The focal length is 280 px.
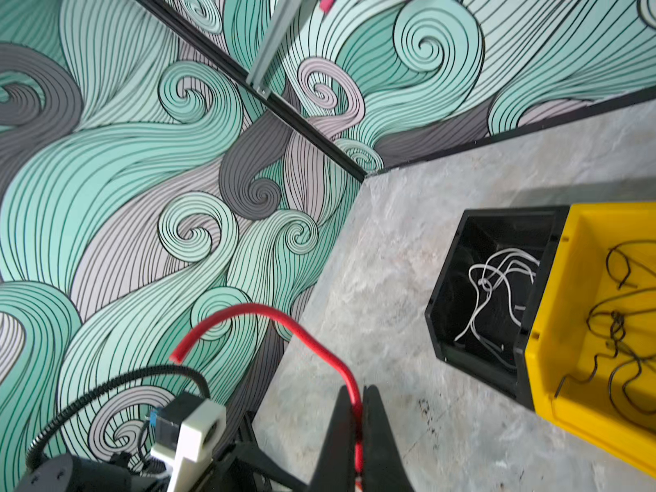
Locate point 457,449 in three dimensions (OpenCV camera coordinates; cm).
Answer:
(15.0, 21.9, 30.6)

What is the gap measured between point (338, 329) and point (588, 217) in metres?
0.475

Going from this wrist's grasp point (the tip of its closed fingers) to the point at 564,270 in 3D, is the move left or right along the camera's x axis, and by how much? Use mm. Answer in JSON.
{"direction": "right", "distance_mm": 200}

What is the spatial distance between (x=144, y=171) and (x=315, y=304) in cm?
49.8

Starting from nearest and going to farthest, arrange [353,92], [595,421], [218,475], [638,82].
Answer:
[595,421], [218,475], [638,82], [353,92]

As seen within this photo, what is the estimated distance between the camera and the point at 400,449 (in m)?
0.365

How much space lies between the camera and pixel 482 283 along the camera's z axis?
0.348 m

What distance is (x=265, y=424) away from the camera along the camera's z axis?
2.247 feet

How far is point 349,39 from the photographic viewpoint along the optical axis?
503 millimetres

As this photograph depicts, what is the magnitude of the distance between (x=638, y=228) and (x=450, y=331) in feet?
0.677

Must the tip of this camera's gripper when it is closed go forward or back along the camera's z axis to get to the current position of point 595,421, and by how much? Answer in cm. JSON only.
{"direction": "forward", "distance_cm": 9.7}

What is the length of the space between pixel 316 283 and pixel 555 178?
1.959 ft

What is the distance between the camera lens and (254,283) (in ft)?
2.614

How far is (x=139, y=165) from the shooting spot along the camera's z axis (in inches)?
26.75

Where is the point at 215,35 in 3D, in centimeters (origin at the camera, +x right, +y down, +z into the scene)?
(-25.8, -46.2, 67.5)

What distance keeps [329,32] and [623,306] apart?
1.884ft

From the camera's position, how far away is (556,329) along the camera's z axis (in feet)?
0.729

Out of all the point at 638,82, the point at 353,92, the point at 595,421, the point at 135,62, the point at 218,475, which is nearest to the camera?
the point at 595,421

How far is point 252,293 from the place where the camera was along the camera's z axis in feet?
2.608

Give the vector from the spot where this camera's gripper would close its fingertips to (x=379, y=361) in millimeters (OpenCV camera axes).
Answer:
(81, 134, 373)

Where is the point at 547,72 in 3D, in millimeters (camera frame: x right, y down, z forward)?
(320, -237, 366)

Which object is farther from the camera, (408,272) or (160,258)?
(160,258)

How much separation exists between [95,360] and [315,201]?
0.622 meters

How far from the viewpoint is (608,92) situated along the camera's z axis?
34.0 centimetres

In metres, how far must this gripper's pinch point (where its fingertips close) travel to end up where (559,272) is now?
0.236

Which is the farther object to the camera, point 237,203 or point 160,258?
point 237,203

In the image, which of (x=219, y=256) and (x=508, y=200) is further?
(x=219, y=256)
